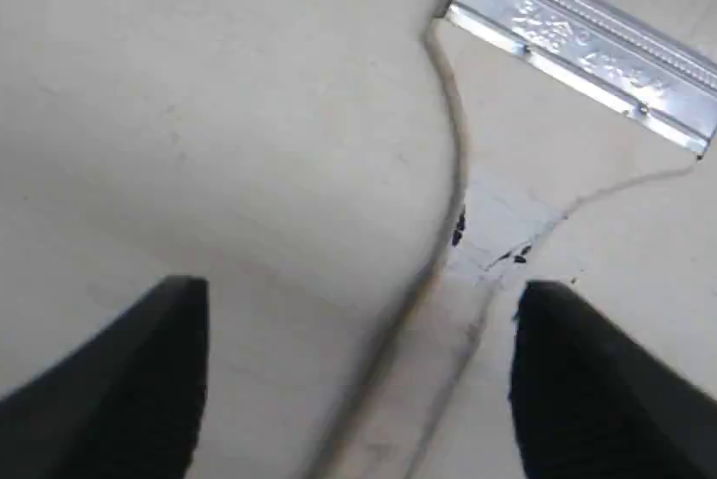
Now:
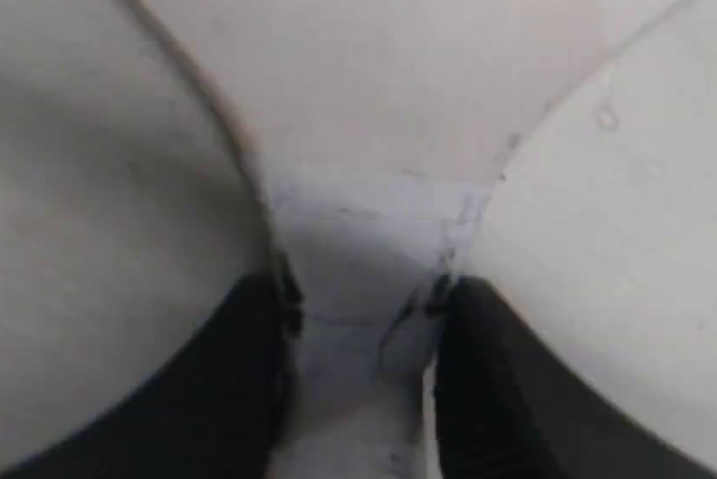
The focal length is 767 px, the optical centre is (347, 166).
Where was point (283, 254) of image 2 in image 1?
[464, 206]
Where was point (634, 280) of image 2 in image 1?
[650, 231]
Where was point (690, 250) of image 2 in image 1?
[680, 214]
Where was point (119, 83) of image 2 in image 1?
[387, 136]
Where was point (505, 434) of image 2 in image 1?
on the gripper
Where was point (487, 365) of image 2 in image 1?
on the gripper
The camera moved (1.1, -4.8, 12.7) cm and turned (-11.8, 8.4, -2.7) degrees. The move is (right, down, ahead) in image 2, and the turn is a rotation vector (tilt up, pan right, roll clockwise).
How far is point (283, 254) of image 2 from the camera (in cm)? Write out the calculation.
In image 1: (464, 206)
Lens distortion: small
Corrected for the turn = (464, 206) rotated by (11.8, -8.4, 2.7) degrees = (353, 50)
Disparity in y = 50 − 254 = -204 px
Pixels from centre = 50 − 166 = -116 px
Depth = (focal length × move down − pixels from centre × move ahead) ÷ disparity = (767 × (-4.8) − (-116) × 12.7) ÷ (-204) = (-3681.6 − (-1473.2)) ÷ (-204) = -2208.4 ÷ (-204) = 10.8 cm
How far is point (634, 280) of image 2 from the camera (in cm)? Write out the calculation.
In image 1: (650, 231)
Lens distortion: small
Corrected for the turn = (650, 231) rotated by (11.8, -8.4, 2.7) degrees = (527, 84)
Disparity in y = 84 − 280 = -196 px
Pixels from centre = 84 − 166 = -82 px
Depth = (focal length × move down − pixels from centre × move ahead) ÷ disparity = (767 × (-4.8) − (-82) × 12.7) ÷ (-196) = (-3681.6 − (-1041.4)) ÷ (-196) = -2640.2 ÷ (-196) = 13.5 cm
